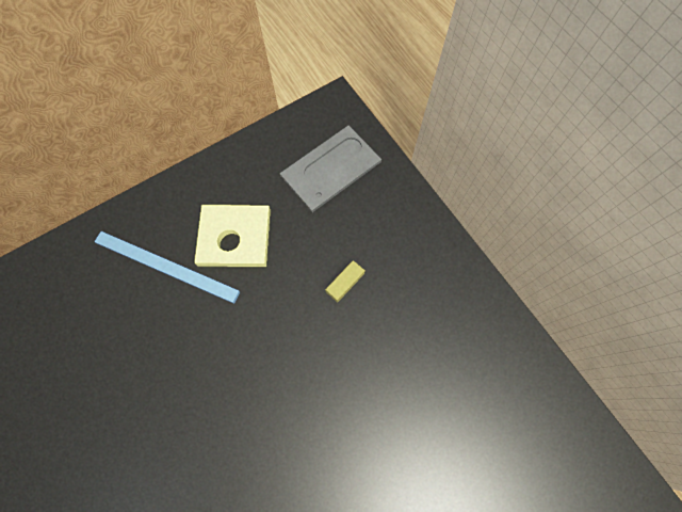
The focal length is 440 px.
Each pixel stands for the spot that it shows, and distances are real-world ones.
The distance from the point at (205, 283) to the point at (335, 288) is 0.174 meters.
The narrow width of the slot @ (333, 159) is 0.031 meters.
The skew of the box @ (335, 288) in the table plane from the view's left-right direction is 48°.
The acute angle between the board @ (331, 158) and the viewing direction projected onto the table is 52°.
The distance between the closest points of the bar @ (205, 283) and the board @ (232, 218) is 0.010 meters.
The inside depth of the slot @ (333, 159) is 0.005 meters.
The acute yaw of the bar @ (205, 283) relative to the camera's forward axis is 66°.
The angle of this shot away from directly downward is 19°.
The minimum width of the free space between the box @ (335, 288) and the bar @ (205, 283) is 0.115 meters.
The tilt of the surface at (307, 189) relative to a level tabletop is 0°.
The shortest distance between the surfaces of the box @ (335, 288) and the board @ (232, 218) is 0.090 meters.
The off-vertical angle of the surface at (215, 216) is 90°.
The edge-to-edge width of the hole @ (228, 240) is 0.032 meters.
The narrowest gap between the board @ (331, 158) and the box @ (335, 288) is 0.096 meters.
